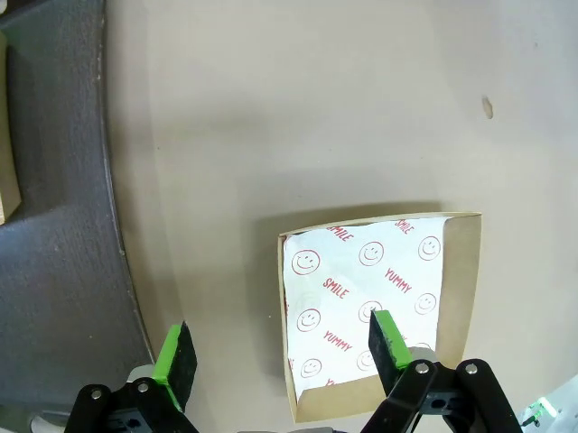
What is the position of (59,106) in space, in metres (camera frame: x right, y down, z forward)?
(-0.146, -0.076, 0.170)

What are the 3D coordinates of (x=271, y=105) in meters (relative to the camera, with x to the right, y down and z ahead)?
(-0.007, -0.071, 0.190)

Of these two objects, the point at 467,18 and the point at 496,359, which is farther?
the point at 496,359

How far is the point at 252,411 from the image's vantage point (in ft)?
0.773

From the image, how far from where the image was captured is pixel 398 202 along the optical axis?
0.213 meters

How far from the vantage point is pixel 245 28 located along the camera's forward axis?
0.178 meters

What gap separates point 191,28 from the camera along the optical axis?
0.174 m

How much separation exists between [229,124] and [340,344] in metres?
0.170

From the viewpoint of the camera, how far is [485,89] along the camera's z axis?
8.02 inches

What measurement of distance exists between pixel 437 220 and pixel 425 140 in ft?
0.186

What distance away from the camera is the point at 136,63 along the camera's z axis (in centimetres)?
17.5

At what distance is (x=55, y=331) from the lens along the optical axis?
196 millimetres

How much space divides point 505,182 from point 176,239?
25.2 cm

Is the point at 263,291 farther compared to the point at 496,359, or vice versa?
the point at 496,359

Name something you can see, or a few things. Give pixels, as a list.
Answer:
- empty paper-lined box (380, 307)

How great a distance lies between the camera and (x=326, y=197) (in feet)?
0.677

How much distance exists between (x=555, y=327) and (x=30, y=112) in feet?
1.757

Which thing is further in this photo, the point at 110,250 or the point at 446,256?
the point at 446,256
